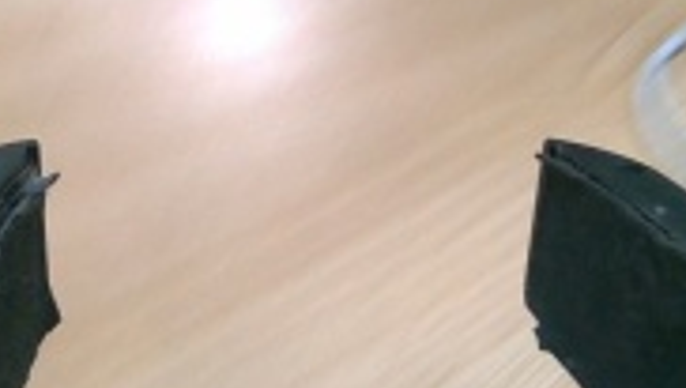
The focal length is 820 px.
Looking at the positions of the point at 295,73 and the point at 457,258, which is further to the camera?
the point at 295,73

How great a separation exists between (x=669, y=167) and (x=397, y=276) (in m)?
0.115

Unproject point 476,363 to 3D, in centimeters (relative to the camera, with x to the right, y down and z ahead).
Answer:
(3.7, 4.9, 25.1)

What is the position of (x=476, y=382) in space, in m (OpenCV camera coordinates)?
(0.037, 0.053, 0.246)

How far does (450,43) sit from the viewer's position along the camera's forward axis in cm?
35.6

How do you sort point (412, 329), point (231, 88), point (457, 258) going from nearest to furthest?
point (412, 329)
point (457, 258)
point (231, 88)

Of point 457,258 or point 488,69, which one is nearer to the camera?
point 457,258

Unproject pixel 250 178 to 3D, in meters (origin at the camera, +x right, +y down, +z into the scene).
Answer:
(-0.034, -0.006, 0.291)

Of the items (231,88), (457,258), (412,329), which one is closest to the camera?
(412,329)

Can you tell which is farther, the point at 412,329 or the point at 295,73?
the point at 295,73

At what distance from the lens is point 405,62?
0.345 meters

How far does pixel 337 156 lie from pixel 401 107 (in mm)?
38

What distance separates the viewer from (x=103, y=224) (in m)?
0.270

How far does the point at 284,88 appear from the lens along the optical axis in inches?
12.84

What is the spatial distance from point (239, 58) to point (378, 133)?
69mm

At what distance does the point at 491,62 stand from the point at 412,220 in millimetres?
97

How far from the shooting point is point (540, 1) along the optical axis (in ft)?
1.257

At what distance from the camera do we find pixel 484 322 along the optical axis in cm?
26.0

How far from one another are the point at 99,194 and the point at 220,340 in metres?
0.074

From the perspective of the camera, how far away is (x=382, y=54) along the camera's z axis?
34.7 centimetres

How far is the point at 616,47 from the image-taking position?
0.363 meters

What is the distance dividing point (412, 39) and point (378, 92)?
0.040 meters

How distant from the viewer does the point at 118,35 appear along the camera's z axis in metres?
0.341
